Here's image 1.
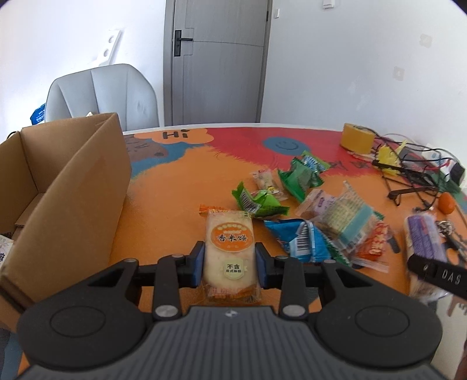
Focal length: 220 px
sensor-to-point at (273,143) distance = 40.7 cm.
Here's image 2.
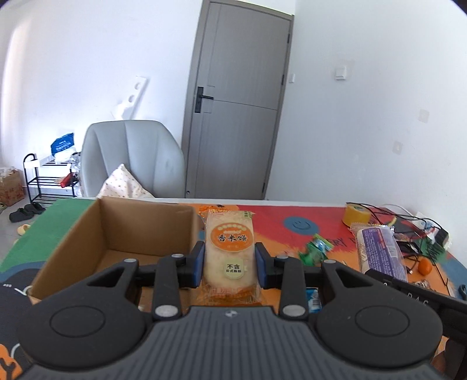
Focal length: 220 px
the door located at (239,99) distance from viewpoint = 179.1 cm.
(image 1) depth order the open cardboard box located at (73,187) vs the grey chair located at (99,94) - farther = The grey chair.
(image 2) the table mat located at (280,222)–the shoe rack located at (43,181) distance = 232.3 cm.
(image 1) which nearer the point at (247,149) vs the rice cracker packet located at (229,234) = The rice cracker packet located at (229,234).
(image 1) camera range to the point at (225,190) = 26.9 cm.
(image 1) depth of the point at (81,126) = 18.9 cm.
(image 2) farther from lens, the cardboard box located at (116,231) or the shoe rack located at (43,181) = The shoe rack.
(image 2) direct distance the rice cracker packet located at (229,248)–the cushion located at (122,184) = 78.7 cm.
